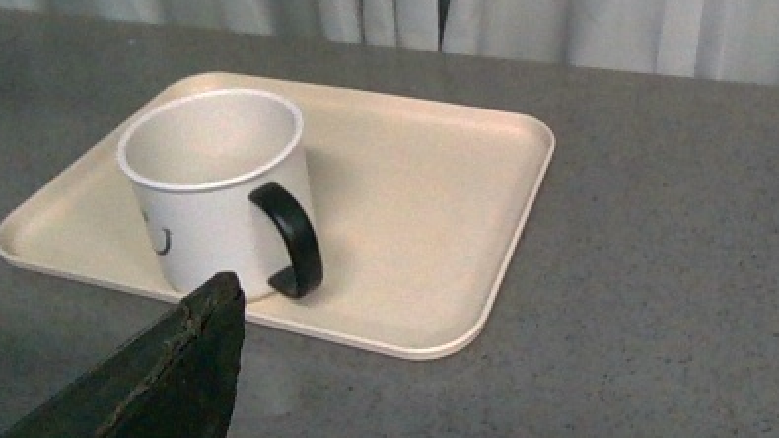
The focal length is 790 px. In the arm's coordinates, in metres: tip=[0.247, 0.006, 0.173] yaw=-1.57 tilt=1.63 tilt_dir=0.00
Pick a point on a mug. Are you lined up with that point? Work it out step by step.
Mug: at (219, 184)
Going straight down, the gripper lands: below the picture
Error right in the picture ≈ -0.148 m
Error up in the picture ≈ 0.244 m
Picture right, in the arm's axes = (cos(yaw), sin(yaw)) = (cos(-1.57), sin(-1.57)) = (0.001, -1.000)
Picture up, in the arm's axes = (-sin(yaw), cos(yaw)) = (1.000, 0.001)
Move = error right × picture right + error up × picture up = -0.148 × (0.001, -1.000) + 0.244 × (1.000, 0.001) = (0.244, 0.148) m
New position = tip + move = (0.247, 0.006) + (0.244, 0.148) = (0.491, 0.154) m
Distance to move = √(0.244² + 0.148²) = 0.285 m
Lined up (within 0.02 m)? 0.285 ≥ 0.02, so no
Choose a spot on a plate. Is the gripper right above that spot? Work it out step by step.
Plate: at (436, 196)
Going straight down, the gripper lands: below the picture
Error right in the picture ≈ -0.057 m
Error up in the picture ≈ 0.355 m
Picture right, in the arm's axes = (cos(yaw), sin(yaw)) = (cos(-1.57), sin(-1.57)) = (0.001, -1.000)
Picture up, in the arm's axes = (-sin(yaw), cos(yaw)) = (1.000, 0.001)
Move = error right × picture right + error up × picture up = -0.057 × (0.001, -1.000) + 0.355 × (1.000, 0.001) = (0.355, 0.057) m
New position = tip + move = (0.247, 0.006) + (0.355, 0.057) = (0.602, 0.063) m
Distance to move = √(0.355² + 0.057²) = 0.360 m
Lined up (within 0.02 m)? 0.360 ≥ 0.02, so no
